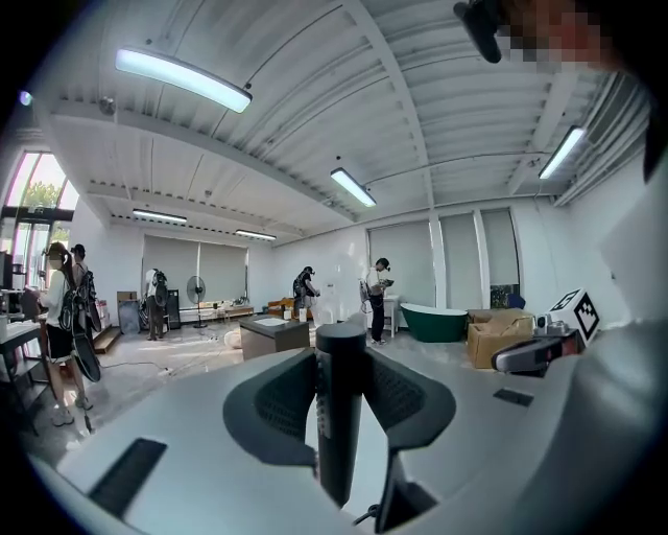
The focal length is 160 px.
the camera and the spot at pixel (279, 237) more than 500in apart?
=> No.
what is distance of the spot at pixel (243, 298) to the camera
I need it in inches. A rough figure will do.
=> It's about 193in away.
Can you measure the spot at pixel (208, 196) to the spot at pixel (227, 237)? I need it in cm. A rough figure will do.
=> It comes to 238cm.
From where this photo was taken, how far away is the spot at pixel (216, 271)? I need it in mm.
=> The spot at pixel (216, 271) sits about 4372mm away.
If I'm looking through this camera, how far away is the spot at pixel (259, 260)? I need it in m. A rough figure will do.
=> Maybe 5.40m.
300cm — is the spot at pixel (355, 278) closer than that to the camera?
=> No.
